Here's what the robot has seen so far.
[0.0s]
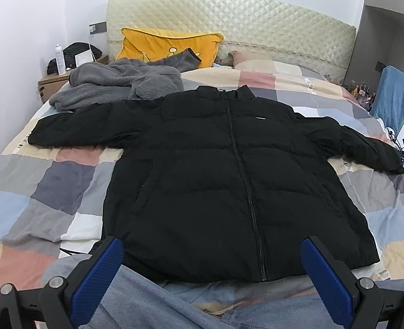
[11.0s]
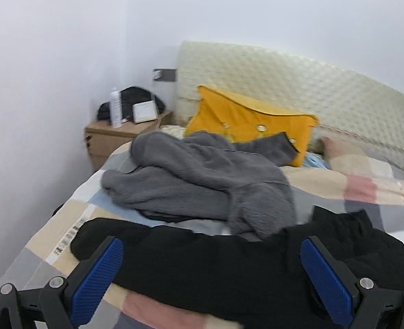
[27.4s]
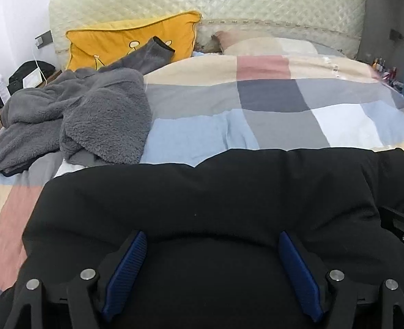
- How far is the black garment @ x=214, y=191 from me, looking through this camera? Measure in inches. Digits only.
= 4.7
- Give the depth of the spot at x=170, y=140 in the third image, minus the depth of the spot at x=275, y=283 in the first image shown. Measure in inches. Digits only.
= 4.5
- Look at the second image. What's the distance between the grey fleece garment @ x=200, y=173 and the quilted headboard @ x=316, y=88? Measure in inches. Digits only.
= 32.6
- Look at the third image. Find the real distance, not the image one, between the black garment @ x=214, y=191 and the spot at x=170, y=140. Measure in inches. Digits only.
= 12.1
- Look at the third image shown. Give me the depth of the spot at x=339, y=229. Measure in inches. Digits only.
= 3.9
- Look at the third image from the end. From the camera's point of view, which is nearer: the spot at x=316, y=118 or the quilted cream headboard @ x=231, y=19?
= spot at x=316, y=118
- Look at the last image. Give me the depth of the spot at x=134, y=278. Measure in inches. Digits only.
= 3.4
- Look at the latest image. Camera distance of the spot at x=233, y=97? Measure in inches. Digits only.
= 20.5
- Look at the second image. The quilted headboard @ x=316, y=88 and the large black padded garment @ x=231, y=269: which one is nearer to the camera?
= large black padded garment
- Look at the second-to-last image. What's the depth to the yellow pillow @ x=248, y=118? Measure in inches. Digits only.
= 39.7
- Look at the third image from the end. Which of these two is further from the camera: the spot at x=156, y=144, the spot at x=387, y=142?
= spot at x=387, y=142
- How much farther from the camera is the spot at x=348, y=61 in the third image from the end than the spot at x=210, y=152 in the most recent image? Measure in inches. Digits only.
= 30.5
